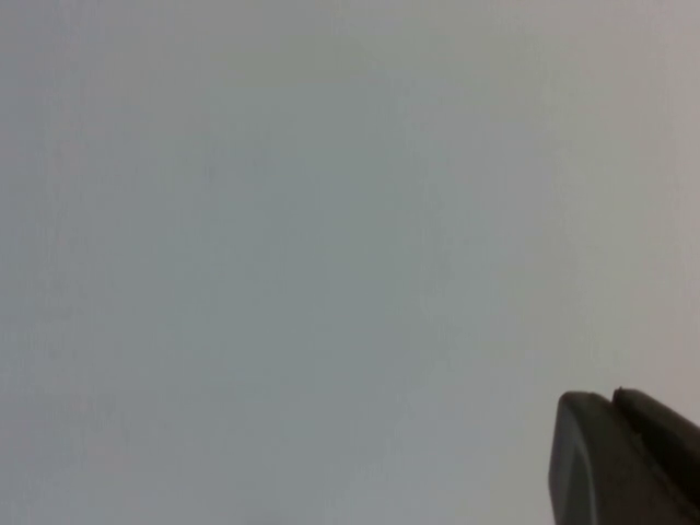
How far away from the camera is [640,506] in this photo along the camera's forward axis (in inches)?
3.04

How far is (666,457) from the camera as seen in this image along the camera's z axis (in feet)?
0.299

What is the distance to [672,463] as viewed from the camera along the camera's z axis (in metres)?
0.090

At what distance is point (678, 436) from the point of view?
95mm

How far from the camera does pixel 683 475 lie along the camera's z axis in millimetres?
88

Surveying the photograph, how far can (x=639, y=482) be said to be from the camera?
0.082 m
